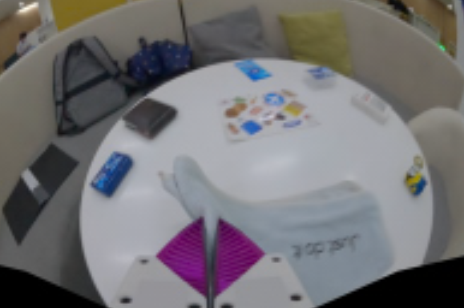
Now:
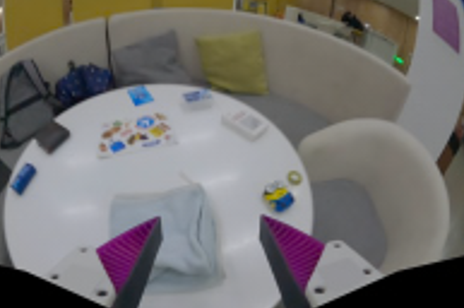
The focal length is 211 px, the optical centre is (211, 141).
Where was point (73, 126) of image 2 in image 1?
[178, 103]
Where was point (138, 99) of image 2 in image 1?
[252, 74]
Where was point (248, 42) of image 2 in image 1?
[332, 21]
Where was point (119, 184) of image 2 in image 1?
[270, 173]
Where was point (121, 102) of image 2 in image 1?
[231, 76]
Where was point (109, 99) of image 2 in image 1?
[215, 74]
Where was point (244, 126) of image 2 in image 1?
[374, 108]
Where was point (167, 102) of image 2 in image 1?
[287, 78]
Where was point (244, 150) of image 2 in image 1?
[379, 133]
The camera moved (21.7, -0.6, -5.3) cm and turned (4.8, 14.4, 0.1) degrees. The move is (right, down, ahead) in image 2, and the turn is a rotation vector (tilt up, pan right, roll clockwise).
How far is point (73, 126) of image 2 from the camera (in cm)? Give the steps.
In image 1: (178, 103)
Lens distortion: too large to triangulate
Depth ≈ 56.4 cm
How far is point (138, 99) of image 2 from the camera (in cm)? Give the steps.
In image 1: (252, 74)
Lens distortion: too large to triangulate
Depth ≈ 68.2 cm
